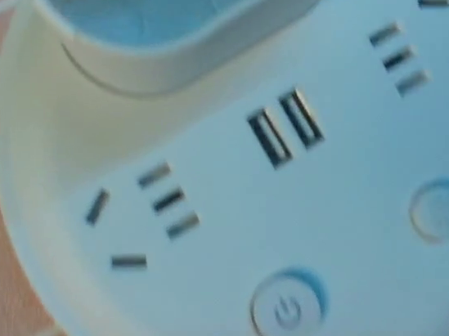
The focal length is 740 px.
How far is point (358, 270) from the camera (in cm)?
16.7
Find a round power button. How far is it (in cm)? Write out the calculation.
Location: (288, 309)
Opposite edges: (253, 325), (319, 299)
Apparent size = √((319 − 253)² + (325 − 299)²) = 71 px
Physical size ≈ 1.6 cm
Distance from the camera = focal length × physical size ÷ apparent size = 740 × 1.6 ÷ 71 = 16.7 cm
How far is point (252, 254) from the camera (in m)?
0.163
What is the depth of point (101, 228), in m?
0.157
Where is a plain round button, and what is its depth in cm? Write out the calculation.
Location: (439, 209)
Opposite edges: (432, 183), (448, 240)
Apparent size = √((448 − 432)² + (240 − 183)²) = 59 px
Physical size ≈ 1.4 cm
Distance from the camera = focal length × physical size ÷ apparent size = 740 × 1.4 ÷ 59 = 17.6 cm
